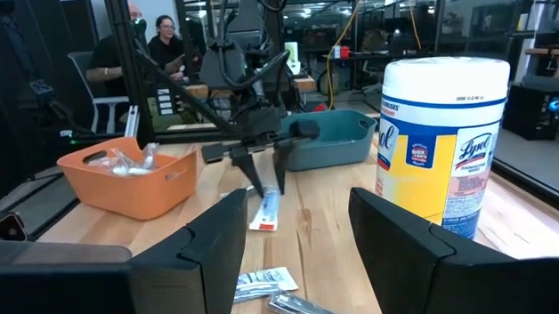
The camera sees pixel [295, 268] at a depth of 32.7 cm.
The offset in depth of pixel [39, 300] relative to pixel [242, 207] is -6.0 cm.
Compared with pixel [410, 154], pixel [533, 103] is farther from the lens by 217.4 cm.
